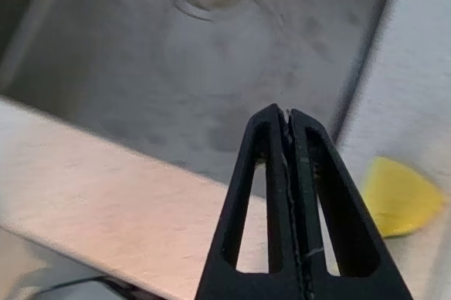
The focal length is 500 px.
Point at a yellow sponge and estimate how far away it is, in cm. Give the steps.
Pixel: (402, 198)
Edges: (366, 179), (425, 223)
Size in pixels = √((425 - 366)² + (223 - 179)²) = 74 px
Physical size ≈ 5.5 cm
Depth = focal length × physical size / size in pixels = 500 × 5.5 / 74 = 37.2 cm
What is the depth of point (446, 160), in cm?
40.2
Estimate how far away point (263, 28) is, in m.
0.679
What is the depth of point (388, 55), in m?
0.428
